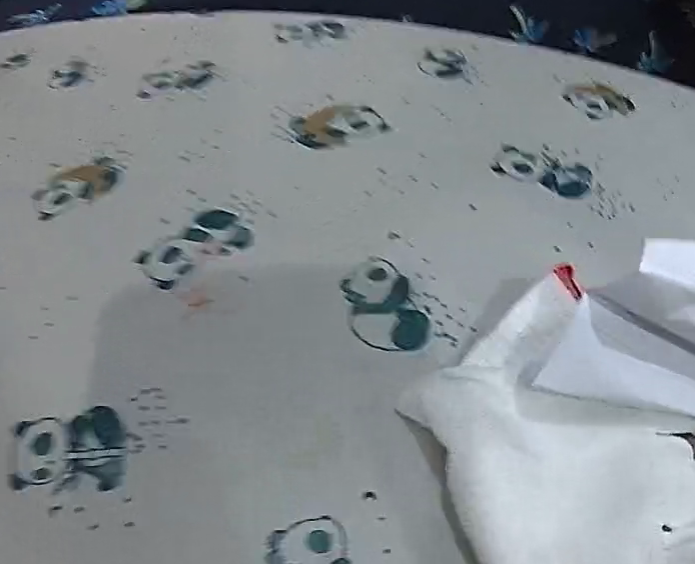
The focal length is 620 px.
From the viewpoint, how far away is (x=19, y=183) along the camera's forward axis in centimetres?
22.2

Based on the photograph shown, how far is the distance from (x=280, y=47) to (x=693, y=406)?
0.24 metres

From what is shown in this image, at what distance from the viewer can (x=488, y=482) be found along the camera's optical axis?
4.71 inches

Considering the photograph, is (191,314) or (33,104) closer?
(191,314)

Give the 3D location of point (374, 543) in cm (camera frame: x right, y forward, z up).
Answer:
(0.4, 12.5, -5.6)

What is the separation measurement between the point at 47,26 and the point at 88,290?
0.27m

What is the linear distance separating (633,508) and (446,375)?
5.3 centimetres

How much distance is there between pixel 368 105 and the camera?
0.24 metres

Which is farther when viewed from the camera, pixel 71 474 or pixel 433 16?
pixel 433 16

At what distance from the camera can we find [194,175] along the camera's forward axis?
21.4 cm

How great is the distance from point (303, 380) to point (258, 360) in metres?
0.01

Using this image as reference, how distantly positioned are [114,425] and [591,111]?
217 millimetres

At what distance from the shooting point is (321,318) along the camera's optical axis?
0.17 meters

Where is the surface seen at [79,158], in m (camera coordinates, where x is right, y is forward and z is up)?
(-0.109, 0.229, 0.052)

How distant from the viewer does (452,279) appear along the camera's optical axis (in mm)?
176

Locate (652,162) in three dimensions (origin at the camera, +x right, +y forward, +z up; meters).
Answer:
(0.117, 0.221, 0.052)

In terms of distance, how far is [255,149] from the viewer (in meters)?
0.22

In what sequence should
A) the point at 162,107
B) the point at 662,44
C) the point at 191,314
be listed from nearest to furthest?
1. the point at 191,314
2. the point at 162,107
3. the point at 662,44

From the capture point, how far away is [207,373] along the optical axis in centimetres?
15.7

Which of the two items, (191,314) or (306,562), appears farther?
(191,314)

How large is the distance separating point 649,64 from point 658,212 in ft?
1.53

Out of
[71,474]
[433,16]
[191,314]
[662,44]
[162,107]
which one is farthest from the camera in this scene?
[662,44]

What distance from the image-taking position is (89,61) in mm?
292
